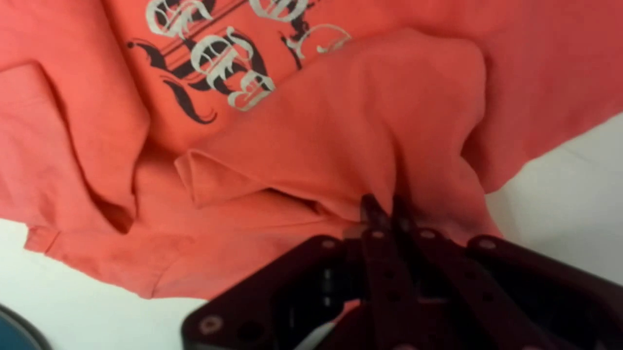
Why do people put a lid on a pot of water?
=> A lid traps heat, so the water boils sooner.
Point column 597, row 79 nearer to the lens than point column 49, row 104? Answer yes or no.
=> Yes
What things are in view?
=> In view are a reddish-orange printed garment, a dark gripper, a pale surface and part of a dark blue rounded object.
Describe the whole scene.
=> A crumpled reddish-orange garment with ornate black and whitish lettering lies on a pale surface. A dark gripper reaches in from the bottom to a fold in the fabric. Part of a dark blue rounded object shows in the lower left corner.
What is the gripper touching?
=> The gripper's tips are at a fold of reddish-orange fabric and appear to be pinching it.
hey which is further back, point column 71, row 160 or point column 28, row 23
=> Point column 71, row 160
